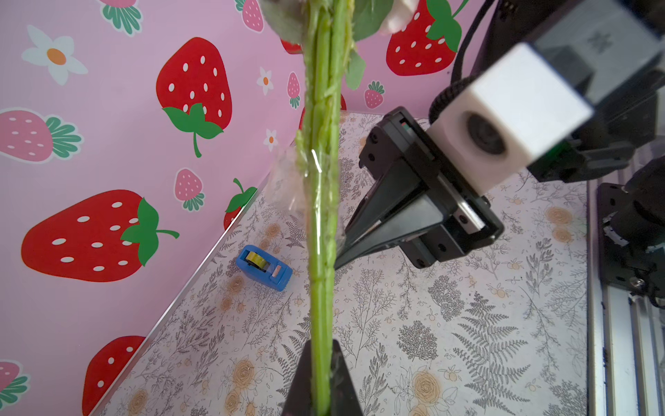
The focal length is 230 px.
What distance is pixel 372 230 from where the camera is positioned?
145 mm

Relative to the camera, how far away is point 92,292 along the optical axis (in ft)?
1.302

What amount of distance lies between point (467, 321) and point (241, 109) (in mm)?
636

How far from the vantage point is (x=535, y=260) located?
402mm

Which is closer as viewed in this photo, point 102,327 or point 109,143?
point 109,143

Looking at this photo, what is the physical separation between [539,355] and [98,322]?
0.720m

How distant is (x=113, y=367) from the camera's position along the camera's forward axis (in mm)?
448

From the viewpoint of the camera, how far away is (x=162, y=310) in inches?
20.08

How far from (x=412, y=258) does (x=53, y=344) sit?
21.84 inches

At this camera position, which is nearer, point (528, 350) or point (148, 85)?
point (528, 350)

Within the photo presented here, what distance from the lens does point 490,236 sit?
130mm

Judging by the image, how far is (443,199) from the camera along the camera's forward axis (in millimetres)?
135

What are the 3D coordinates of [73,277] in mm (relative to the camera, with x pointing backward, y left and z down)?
(-372, 404, 91)

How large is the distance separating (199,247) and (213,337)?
195 millimetres

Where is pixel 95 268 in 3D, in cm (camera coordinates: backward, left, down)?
(-39.4, 39.0, 8.3)

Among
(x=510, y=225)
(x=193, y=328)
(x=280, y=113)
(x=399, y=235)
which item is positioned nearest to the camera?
(x=399, y=235)

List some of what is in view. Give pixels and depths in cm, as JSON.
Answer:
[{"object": "blue tape dispenser", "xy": [264, 268], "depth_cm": 48.4}]

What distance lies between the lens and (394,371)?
0.370 meters
